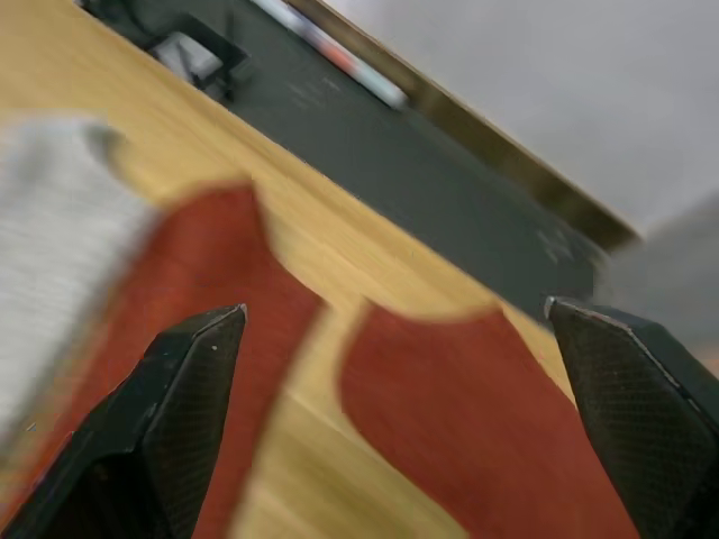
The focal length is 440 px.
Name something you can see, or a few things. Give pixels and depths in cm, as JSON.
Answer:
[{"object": "red sock", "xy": [478, 416], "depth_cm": 18.3}]

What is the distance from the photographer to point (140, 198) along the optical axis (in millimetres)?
200

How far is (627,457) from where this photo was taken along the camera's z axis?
0.075 m

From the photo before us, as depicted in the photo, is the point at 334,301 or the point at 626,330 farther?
the point at 334,301

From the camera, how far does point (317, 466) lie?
0.569ft

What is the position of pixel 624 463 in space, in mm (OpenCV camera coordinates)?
(46, 34, 76)

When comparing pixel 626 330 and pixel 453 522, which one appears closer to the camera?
pixel 626 330

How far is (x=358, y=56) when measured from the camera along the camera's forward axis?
1118 mm

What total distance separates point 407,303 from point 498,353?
1.77 inches

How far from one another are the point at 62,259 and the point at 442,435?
0.176m

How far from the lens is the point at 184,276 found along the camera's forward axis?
0.190m

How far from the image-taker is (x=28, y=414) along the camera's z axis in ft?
0.518

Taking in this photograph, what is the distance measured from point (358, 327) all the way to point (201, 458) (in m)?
0.122

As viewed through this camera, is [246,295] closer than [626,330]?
No

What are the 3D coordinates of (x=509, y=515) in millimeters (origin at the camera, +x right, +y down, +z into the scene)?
(58, 97, 170)

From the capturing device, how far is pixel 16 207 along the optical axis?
0.627 ft

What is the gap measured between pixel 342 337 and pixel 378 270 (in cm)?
3.6

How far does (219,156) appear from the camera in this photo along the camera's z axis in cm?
21.9
